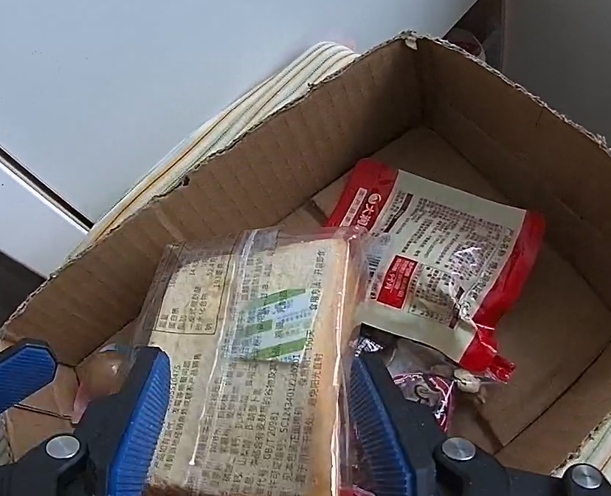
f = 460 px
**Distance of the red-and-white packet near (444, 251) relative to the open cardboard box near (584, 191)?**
I'd say 6.6 cm.

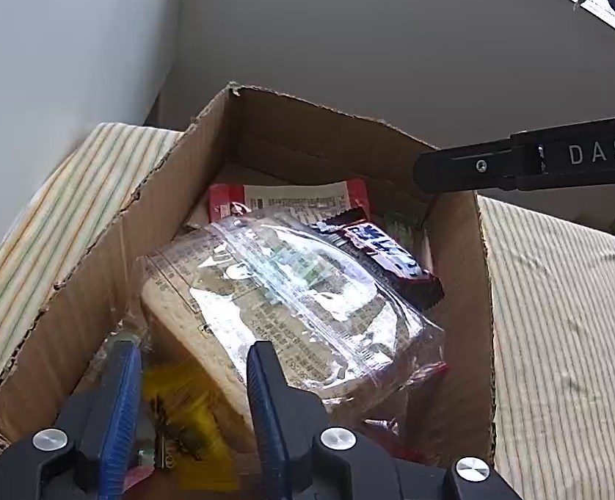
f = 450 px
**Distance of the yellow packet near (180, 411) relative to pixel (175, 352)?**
I'd say 2.3 cm.

